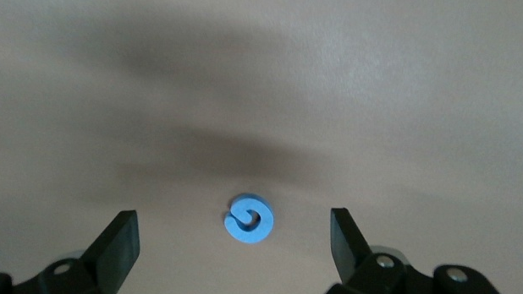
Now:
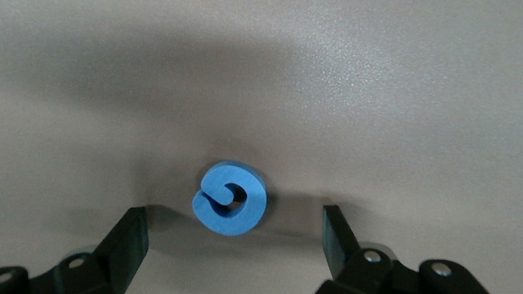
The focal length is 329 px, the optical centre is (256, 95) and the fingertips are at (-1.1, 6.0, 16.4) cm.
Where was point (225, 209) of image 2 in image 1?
[247, 226]
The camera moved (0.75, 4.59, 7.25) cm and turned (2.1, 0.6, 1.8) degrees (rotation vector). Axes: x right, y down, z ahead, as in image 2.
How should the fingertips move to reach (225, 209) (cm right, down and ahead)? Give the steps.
Match in image 1: (247, 226)
Lens distortion: small
Without the rotation = (247, 226) rotated by (-2.1, -0.6, -1.8) degrees = (248, 240)
Parallax in y = 240 − 209 = 31 px
Pixels from centre = 240 − 95 = 145 px
Depth = (focal length × move down − pixels from centre × move ahead) / parallax = (329 × 4.59 − 145 × 7.25) / 31 = (1510.11 − 1051.25) / 31 = 458.86 / 31 = 14.8 cm
Right of the camera = (x − centre x) × depth / focal length = (225 − 256) × 14.8 / 329 = -1.4 cm
Down from the camera = (y − centre y) × depth / focal length = (209 − 95) × 14.8 / 329 = 5.1 cm
From the fingertips = (right, down, depth) − fingertips = (-1.4, 5.1, 14.8) − (-1.1, 6.0, 16.4) = (-0.3, -0.9, -1.6) cm
Is that point where the fingertips would close? yes
